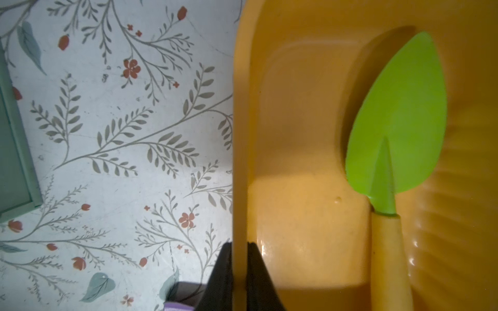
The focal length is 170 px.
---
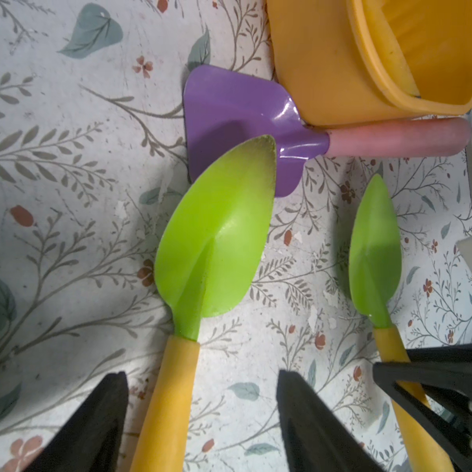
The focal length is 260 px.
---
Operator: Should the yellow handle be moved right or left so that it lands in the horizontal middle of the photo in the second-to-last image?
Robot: Left
